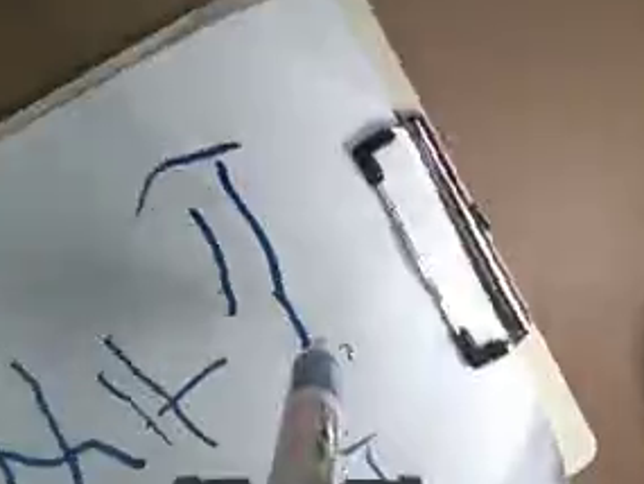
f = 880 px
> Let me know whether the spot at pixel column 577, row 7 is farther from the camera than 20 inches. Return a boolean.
False
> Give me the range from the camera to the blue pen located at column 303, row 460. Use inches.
6.3 inches.
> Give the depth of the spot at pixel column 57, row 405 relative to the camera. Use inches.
The spot at pixel column 57, row 405 sits about 12.4 inches away.
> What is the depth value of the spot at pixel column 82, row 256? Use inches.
11.9 inches or so.
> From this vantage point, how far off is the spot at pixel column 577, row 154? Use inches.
Close to 12.4 inches.
